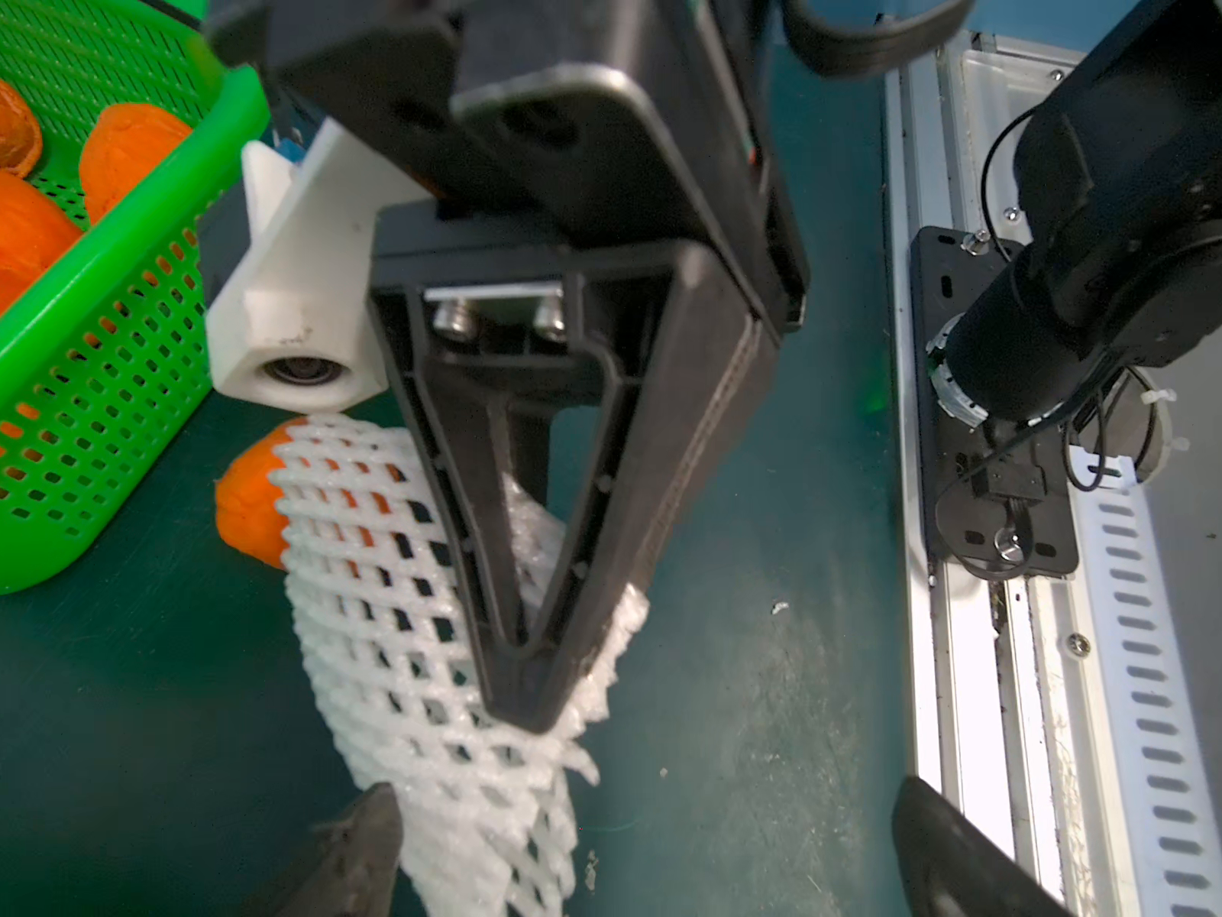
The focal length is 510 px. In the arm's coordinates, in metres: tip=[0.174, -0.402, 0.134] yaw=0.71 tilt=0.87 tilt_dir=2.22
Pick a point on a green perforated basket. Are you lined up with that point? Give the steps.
Green perforated basket: at (57, 409)
Going straight down, the gripper lands at: (628, 751)
Error right in the image ≈ -0.196 m
Error up in the image ≈ 0.103 m
Image right, in the arm's axes = (cos(yaw), sin(yaw)) = (cos(0.71), sin(0.71)) = (0.758, 0.652)
Image up, in the arm's axes = (-sin(yaw), cos(yaw)) = (-0.652, 0.758)
Move = error right × image right + error up × image up = -0.196 × (0.758, 0.652) + 0.103 × (-0.652, 0.758) = (-0.216, -0.050) m
Target = tip + move = (0.174, -0.402) + (-0.216, -0.050) = (-0.042, -0.452) m
Distance to move = √((-0.216)² + (-0.050)²) = 0.222 m
Lined up (within 0.02 m)? 0.222 ≥ 0.02, so no
